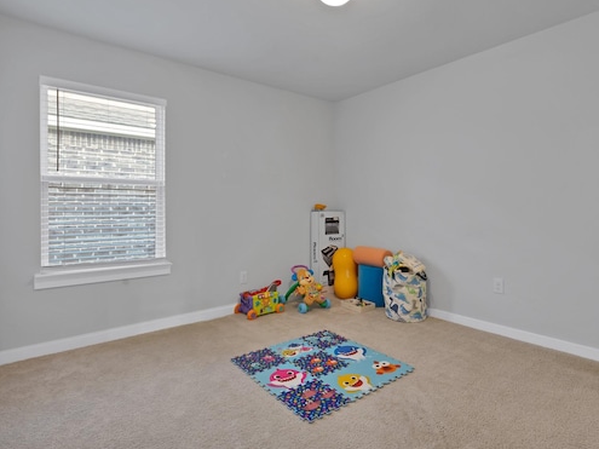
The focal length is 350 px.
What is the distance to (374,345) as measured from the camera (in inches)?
113

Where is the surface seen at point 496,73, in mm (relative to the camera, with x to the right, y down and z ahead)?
(1725, -1324, 3009)

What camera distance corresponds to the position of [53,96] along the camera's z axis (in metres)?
2.80

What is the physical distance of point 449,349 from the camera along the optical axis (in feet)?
9.15

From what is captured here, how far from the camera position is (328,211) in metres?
4.51

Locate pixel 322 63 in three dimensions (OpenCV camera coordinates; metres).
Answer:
(0.22, -1.55, 3.36)

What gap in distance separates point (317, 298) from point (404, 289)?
0.95 m

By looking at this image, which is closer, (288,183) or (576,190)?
(576,190)

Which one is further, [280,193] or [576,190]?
[280,193]

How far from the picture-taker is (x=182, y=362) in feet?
8.60

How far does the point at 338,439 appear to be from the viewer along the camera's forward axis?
1.74 metres

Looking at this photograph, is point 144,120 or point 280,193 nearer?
point 144,120

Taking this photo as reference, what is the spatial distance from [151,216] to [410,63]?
2.86m

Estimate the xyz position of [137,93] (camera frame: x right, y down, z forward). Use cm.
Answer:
(-143, -116, 314)

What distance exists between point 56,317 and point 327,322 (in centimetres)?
226

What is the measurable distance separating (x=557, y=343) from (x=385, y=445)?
6.28ft

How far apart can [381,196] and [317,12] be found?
2192mm

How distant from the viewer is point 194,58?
3.26 meters

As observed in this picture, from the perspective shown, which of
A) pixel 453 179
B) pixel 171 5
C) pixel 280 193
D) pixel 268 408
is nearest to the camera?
pixel 268 408

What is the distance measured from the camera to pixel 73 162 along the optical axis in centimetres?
290

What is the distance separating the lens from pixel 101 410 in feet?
6.66

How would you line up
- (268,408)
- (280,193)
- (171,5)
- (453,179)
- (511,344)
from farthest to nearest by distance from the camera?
(280,193) > (453,179) > (511,344) > (171,5) > (268,408)

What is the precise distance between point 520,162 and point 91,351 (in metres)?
3.78
